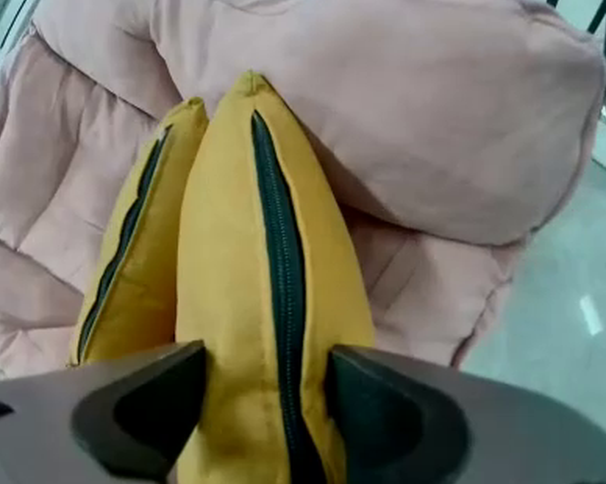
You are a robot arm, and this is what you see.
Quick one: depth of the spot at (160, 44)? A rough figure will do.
8 in.

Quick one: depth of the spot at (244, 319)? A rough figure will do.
3 in.

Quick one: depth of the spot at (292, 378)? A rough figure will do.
3 in.

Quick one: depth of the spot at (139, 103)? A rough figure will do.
11 in.

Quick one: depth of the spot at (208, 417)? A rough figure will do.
3 in.

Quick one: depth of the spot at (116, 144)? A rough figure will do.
12 in.

